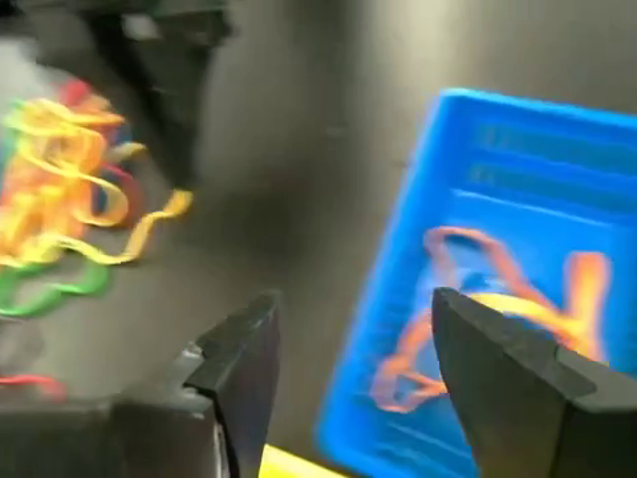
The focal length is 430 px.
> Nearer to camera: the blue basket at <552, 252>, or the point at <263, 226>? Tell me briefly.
It's the blue basket at <552, 252>.
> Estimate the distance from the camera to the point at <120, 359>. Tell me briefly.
Estimated at 22.2 centimetres.
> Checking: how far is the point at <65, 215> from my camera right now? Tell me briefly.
Roughly 26.1 centimetres.
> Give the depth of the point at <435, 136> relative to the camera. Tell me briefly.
Around 18.1 centimetres.
